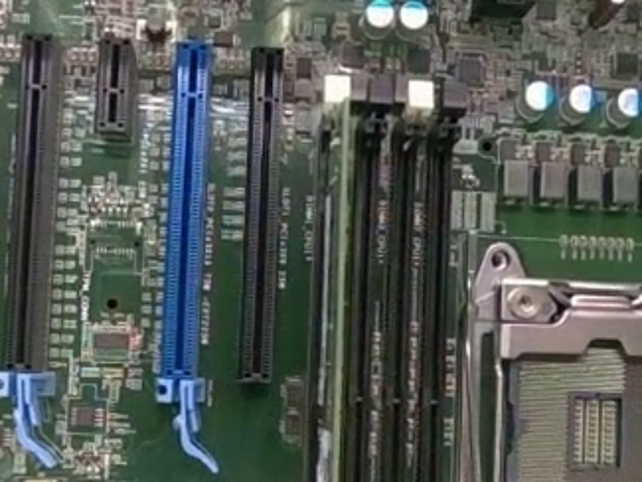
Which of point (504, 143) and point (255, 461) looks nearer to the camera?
point (255, 461)

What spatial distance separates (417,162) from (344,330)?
5.1 centimetres

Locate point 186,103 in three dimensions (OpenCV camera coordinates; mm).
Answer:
(-36, -36, 215)

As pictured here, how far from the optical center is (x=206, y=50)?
216mm

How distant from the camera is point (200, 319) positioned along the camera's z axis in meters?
0.21

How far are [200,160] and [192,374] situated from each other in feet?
0.19

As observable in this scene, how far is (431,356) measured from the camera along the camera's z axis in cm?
21.6

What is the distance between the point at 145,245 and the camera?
0.709 feet

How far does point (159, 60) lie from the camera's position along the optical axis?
0.23m

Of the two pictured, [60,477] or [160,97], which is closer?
[60,477]

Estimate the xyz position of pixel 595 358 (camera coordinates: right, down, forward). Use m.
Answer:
(0.077, 0.033, 0.219)

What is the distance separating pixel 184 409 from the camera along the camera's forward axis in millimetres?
194

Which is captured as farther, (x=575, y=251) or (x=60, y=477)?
(x=575, y=251)

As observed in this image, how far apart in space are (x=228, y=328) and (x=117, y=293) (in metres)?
0.03

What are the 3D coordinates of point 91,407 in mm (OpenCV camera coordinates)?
(-62, 45, 206)

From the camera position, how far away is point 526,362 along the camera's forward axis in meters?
0.22

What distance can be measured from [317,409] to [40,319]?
0.08 meters

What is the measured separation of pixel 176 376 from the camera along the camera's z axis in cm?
20.0

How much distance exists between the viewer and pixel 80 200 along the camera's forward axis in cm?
21.7

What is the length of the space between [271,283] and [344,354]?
28 mm

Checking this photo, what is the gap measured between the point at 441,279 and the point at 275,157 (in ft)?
0.19
